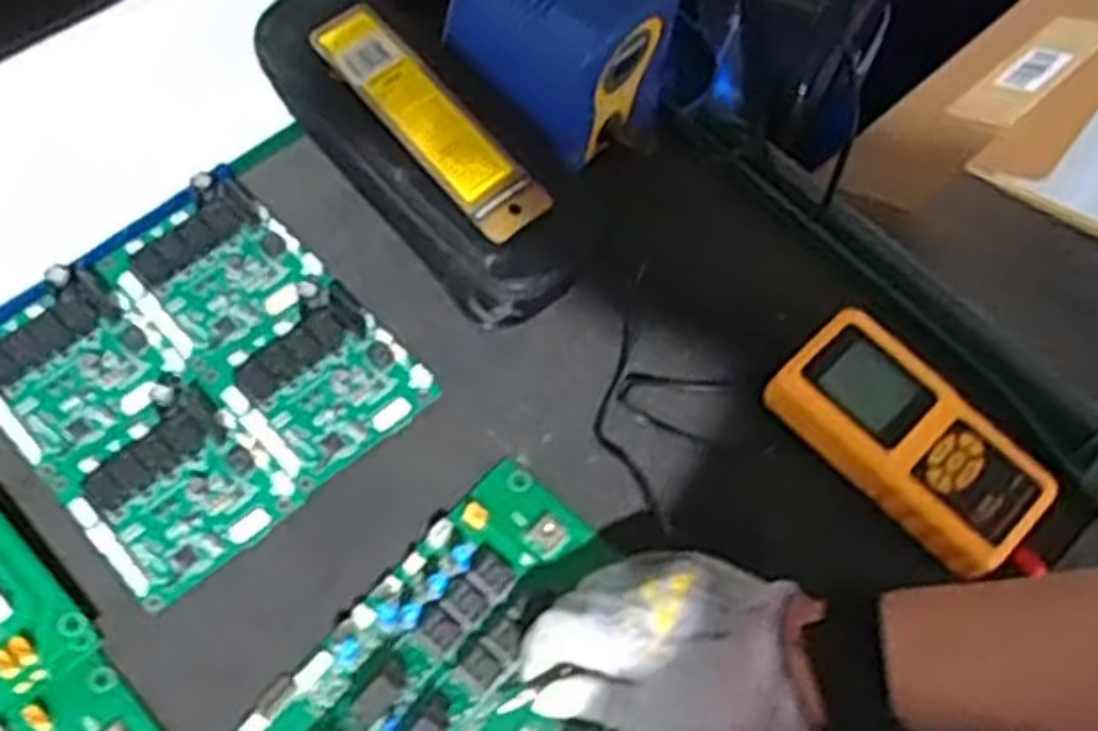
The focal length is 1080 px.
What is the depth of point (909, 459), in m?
0.553
